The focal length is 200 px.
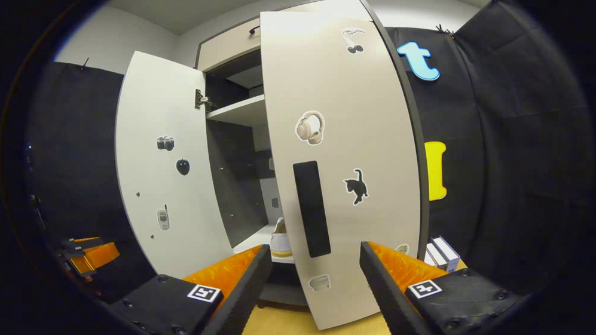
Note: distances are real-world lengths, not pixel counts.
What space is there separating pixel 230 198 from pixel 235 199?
28 millimetres

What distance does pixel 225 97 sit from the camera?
55.8 cm

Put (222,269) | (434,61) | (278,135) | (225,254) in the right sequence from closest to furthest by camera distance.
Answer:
(222,269) → (278,135) → (225,254) → (434,61)

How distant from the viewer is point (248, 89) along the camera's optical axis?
70.1 cm

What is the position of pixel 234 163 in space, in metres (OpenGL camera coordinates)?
(-0.205, 0.014, -0.594)

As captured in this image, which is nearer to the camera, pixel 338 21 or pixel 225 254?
pixel 338 21

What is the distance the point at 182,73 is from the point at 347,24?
0.423 m

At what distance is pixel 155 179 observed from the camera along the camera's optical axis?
0.995ft

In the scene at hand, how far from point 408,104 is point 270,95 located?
0.833ft

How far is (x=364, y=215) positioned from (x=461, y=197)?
839mm

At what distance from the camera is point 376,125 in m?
0.304

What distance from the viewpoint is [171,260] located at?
0.285 metres

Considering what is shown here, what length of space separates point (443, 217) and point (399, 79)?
87.4 cm

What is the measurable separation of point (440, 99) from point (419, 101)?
0.420ft

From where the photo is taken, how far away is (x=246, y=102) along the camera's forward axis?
443 millimetres

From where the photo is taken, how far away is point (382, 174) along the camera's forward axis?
0.309 meters

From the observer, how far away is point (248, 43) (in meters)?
0.389

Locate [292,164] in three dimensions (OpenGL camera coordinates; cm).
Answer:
(-0.9, 0.5, -29.5)

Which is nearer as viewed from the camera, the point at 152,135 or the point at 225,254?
the point at 152,135

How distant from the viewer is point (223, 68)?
45.5 centimetres

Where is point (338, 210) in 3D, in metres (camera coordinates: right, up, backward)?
(0.066, -0.082, -0.308)

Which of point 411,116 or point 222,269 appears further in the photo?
point 411,116

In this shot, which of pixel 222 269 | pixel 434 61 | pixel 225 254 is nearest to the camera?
pixel 222 269
